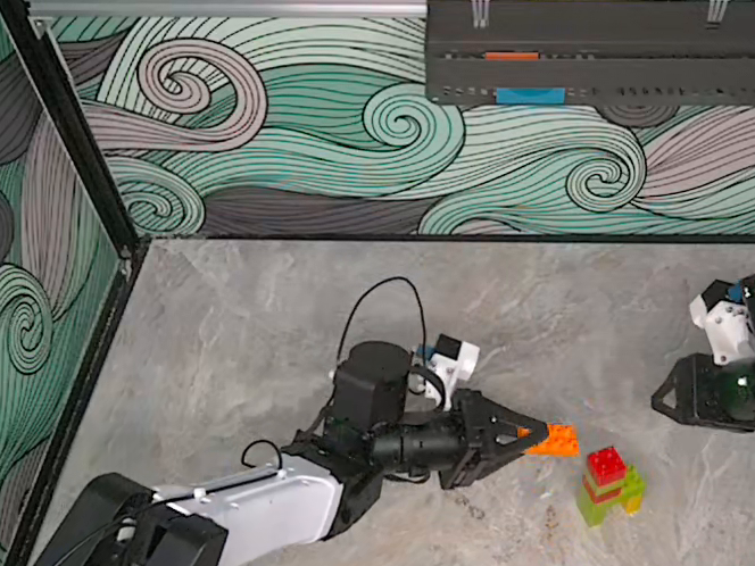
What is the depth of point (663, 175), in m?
1.20
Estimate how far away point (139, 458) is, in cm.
100.0
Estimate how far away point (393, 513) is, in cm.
95.8
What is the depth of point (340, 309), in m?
1.17
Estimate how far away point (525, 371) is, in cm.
108.4
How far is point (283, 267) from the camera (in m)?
1.21
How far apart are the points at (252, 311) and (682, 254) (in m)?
0.63
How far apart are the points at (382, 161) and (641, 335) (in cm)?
43.7
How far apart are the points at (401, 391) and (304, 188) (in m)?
0.59
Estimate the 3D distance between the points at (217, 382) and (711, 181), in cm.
74.3
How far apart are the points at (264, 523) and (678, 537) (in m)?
0.53
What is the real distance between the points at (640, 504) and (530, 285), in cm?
36.2
